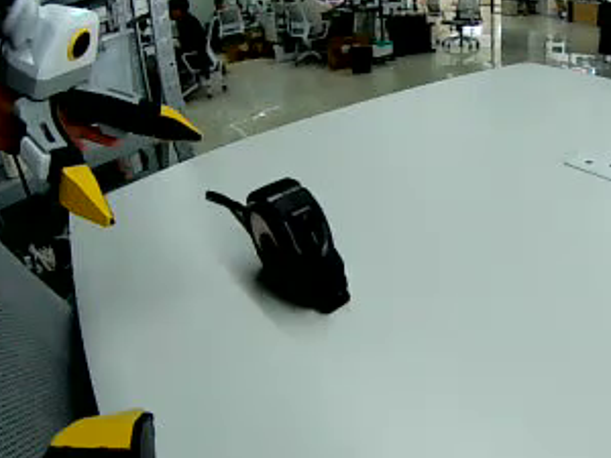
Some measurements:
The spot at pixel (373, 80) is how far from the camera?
161.0 inches
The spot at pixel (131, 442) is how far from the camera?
3.6 inches
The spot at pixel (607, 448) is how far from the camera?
7.0 inches
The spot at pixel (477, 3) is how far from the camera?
194.0 inches
